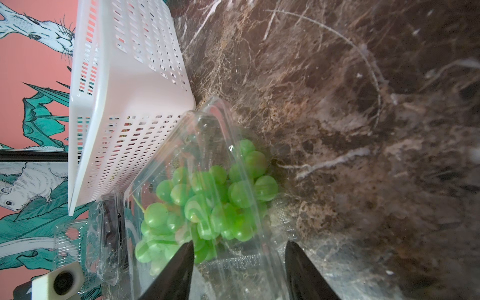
how far left or right do the fingers have to go to be in line with the white basket @ (132, 98)

About 9 centimetres left, I think.

In the direction the fingers point, how far is the white basket @ (132, 98) ahead of the jaws?

9 centimetres or so.

how about the white basket @ (132, 98), up or down from the gripper axis in the gripper cam?

Shift up, then it points at the white basket @ (132, 98).

